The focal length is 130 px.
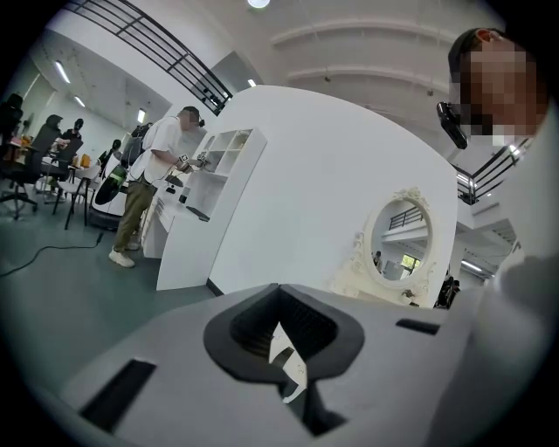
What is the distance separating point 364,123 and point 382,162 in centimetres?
51.4

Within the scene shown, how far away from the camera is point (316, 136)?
1.19m

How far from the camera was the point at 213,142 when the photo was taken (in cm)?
158.5

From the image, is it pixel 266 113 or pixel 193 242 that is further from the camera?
pixel 266 113

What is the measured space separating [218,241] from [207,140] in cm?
233.7

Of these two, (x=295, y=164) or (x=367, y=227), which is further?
(x=295, y=164)

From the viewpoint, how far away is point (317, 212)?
39.83 inches

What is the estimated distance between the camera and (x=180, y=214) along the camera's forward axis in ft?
3.33

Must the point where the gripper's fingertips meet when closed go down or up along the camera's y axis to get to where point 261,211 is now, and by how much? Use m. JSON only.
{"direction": "up", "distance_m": 0.137}

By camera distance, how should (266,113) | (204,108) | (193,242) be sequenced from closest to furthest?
(193,242), (266,113), (204,108)

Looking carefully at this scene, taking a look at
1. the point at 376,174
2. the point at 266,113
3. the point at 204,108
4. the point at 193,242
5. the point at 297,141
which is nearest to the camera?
the point at 376,174

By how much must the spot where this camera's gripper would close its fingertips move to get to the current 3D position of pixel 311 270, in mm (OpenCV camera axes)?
(244, 316, 813)

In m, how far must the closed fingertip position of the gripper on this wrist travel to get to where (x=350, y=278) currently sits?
0.86

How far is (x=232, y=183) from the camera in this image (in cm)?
129.7

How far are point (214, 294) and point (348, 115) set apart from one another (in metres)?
2.44

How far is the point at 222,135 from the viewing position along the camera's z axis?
1.60 meters

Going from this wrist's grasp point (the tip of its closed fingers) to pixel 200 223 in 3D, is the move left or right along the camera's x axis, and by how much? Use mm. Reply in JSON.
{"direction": "left", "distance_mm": 721}

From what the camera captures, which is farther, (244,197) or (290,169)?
(244,197)

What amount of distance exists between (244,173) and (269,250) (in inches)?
34.25

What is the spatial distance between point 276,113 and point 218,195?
1403mm

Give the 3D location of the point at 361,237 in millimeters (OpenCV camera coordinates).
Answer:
(557, 111, 786)

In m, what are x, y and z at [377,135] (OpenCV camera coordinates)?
(0.923, -0.780, 0.912)

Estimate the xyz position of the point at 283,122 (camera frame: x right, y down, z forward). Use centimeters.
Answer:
(7.8, -125.5, 146.1)

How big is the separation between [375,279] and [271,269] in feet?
2.56

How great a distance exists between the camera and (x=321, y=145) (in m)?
1.14

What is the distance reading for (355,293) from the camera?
0.63 metres

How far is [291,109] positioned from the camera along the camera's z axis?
4.839ft
